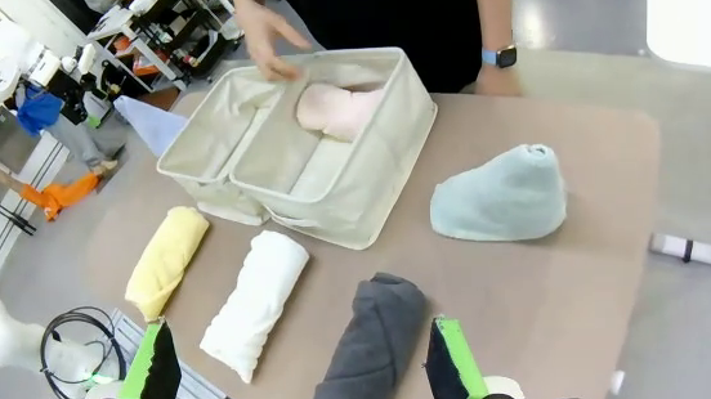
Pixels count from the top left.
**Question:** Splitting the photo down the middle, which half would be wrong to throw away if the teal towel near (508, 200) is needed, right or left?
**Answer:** Right

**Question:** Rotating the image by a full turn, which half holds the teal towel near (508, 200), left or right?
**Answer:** Right

